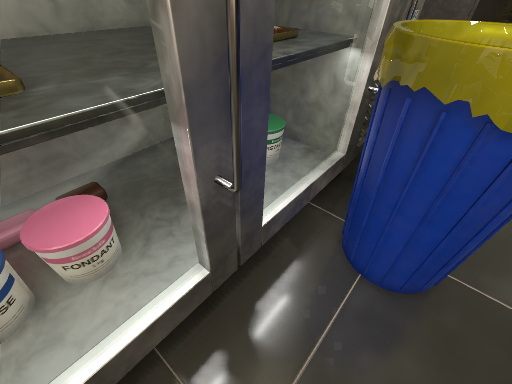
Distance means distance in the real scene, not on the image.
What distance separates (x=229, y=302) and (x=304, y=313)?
0.577 ft

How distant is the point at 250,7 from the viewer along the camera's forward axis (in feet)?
0.895

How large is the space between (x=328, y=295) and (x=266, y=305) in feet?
0.507

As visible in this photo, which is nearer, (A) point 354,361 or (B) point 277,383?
(B) point 277,383

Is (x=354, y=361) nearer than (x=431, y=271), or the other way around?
(x=354, y=361)

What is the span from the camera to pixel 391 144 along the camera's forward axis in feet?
1.463

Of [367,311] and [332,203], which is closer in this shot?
[367,311]

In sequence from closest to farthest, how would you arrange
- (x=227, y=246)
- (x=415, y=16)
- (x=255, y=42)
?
(x=255, y=42), (x=227, y=246), (x=415, y=16)

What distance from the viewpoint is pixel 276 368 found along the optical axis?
1.639 feet

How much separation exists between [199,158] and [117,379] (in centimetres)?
35.8

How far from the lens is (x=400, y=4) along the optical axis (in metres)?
0.615

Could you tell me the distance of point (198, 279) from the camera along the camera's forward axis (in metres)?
0.445

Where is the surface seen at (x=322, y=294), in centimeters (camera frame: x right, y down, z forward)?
(16.3, 25.1, 62.1)

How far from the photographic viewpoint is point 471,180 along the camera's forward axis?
15.28 inches

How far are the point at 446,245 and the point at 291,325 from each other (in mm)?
354

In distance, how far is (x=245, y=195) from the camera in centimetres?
43.4

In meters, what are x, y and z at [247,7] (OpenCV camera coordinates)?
(-0.009, -0.196, 0.270)

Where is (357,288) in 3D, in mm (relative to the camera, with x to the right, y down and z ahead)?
(254, 242, 635)

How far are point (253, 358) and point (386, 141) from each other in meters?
0.495

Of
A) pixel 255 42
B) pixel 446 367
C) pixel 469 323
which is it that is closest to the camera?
pixel 255 42

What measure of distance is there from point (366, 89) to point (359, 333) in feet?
1.956

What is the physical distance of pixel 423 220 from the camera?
0.463m

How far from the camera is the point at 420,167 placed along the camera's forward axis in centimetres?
42.1
